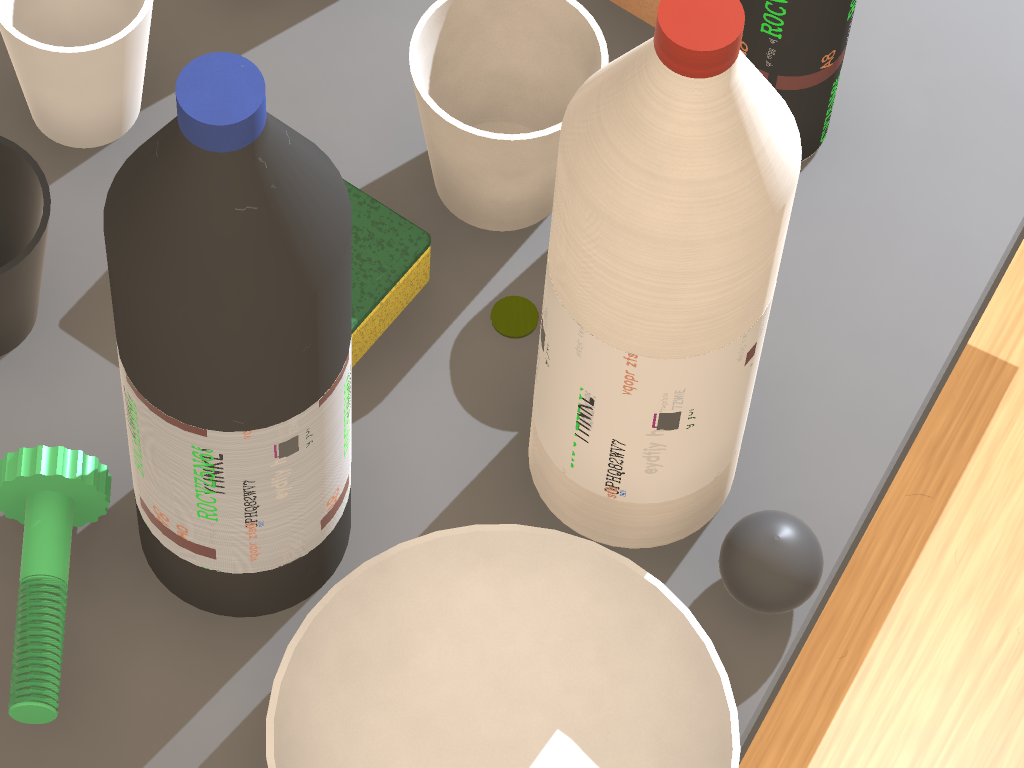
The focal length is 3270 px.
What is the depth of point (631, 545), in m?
1.36
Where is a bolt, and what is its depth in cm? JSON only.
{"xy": [48, 519], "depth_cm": 131.8}
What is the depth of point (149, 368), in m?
1.18
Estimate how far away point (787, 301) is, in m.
1.43
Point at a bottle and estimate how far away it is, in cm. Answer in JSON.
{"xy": [234, 346], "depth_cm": 115.1}
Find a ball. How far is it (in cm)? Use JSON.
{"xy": [771, 562], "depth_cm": 131.5}
